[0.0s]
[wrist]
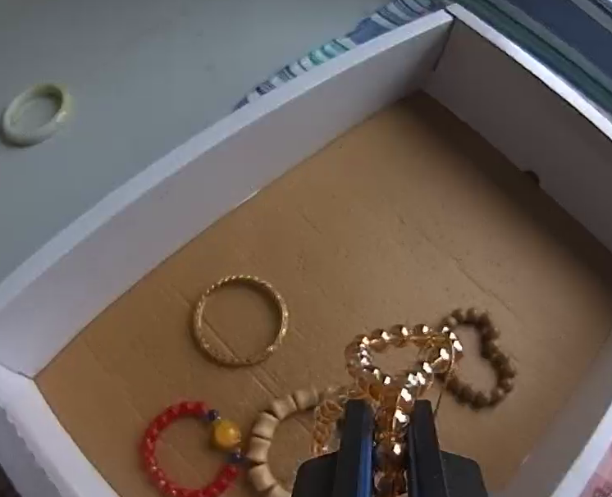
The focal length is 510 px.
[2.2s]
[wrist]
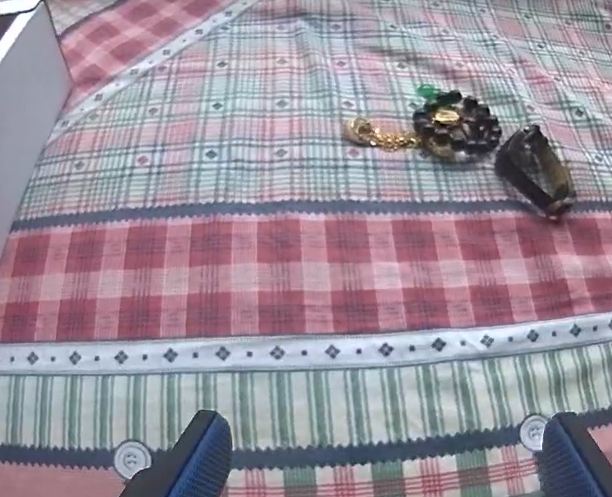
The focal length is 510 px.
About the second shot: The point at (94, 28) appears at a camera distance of 17.4 inches.
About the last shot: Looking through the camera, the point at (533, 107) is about 15.4 inches away.
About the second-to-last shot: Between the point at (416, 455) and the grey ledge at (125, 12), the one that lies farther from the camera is the grey ledge at (125, 12).
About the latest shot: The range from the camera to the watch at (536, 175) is 13.7 inches.
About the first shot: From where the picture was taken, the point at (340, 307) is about 14.3 inches away.
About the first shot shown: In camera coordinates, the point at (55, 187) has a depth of 16.1 inches.
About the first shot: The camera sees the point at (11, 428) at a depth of 8.5 inches.
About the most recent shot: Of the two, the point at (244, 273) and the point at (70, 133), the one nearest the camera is the point at (244, 273).
